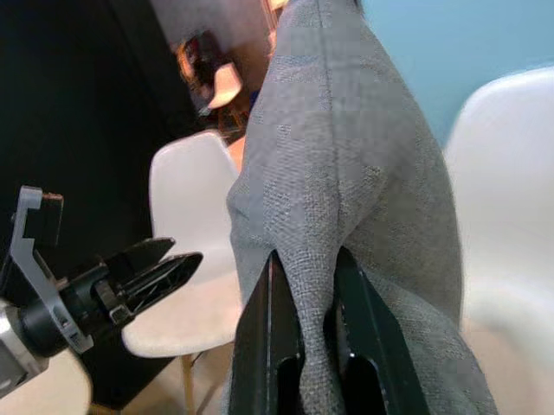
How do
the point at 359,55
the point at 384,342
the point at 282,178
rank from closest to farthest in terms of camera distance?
the point at 384,342, the point at 282,178, the point at 359,55

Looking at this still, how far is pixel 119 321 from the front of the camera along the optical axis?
244mm

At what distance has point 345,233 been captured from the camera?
0.09 m

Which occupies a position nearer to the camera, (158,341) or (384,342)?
(384,342)

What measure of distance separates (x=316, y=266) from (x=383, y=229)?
0.05 meters

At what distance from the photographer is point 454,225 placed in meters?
0.14

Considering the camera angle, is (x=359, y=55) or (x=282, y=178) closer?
(x=282, y=178)

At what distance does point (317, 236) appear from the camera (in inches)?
3.16

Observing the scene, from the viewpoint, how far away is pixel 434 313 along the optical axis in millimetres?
106

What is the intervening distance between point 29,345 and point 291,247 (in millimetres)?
237

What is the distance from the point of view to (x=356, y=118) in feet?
0.36

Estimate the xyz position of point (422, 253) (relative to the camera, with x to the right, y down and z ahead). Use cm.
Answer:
(5.3, 1.9, 12.8)

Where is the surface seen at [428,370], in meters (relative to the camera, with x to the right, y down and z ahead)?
(0.039, 0.044, 0.090)

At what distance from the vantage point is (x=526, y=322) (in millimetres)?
525

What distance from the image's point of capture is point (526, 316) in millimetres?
528

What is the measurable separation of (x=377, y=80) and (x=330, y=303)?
0.282 feet

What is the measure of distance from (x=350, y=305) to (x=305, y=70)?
9.0cm

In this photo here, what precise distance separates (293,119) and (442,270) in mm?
82

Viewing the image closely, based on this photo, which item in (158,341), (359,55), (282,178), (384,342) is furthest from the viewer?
(158,341)

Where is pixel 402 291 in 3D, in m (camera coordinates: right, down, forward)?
(0.038, 0.027, 0.107)

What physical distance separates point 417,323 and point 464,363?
0.056ft

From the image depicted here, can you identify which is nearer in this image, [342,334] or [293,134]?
[342,334]

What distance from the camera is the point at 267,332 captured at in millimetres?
67
